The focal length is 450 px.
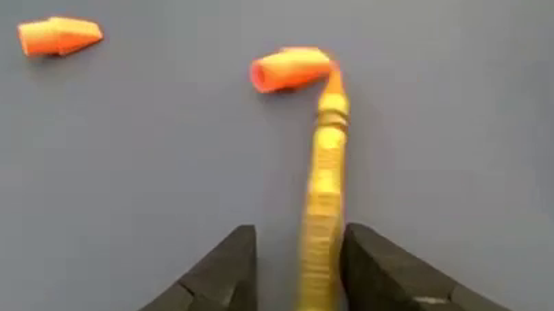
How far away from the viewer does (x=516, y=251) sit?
0.341 ft

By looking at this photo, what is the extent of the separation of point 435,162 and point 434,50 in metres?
0.04

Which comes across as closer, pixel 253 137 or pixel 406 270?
pixel 406 270

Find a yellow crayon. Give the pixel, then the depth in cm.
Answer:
[321, 162], 11.2 cm

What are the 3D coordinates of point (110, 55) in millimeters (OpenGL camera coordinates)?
(-53, 32, -141)

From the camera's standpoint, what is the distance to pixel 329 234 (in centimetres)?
10.1

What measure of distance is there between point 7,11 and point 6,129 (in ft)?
0.17

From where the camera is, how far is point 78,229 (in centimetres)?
10.8

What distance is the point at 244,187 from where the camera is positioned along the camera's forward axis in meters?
0.11

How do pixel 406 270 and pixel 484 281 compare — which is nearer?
pixel 406 270

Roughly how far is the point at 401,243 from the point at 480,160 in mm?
33

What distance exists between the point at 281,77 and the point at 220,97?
0.063 ft

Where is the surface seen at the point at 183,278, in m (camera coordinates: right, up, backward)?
(-0.016, -0.021, -0.074)

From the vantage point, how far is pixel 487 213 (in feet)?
0.36

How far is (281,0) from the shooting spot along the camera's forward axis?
153 mm

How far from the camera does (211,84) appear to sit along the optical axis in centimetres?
13.3

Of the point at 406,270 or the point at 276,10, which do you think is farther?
the point at 276,10

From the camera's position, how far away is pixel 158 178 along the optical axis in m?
0.12
